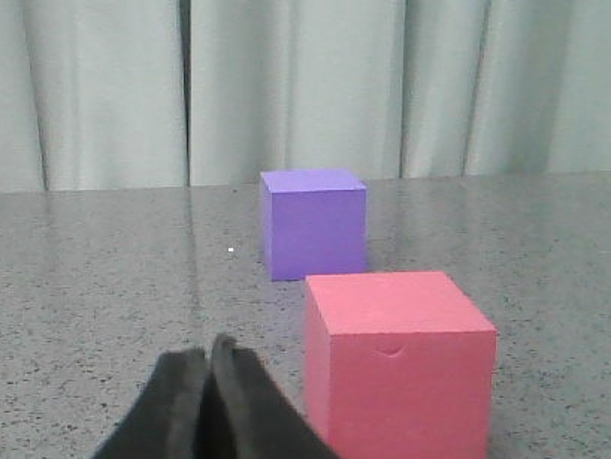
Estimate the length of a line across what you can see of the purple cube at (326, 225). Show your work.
Real size: about 6.4 cm
Edge pixels: (263, 225), (365, 225)
Apparent size = 365 - 263 = 102 px
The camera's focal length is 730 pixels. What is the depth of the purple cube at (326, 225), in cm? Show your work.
Depth = focal length * real size / apparent size = 730 * 6.4 / 102 = 45.8 cm
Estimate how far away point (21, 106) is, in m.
0.698
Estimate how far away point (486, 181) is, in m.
0.709
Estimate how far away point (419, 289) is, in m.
0.297
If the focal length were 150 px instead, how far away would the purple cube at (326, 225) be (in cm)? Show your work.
Depth = focal length * real size / apparent size = 150 * 6.4 / 102 = 9.4 cm
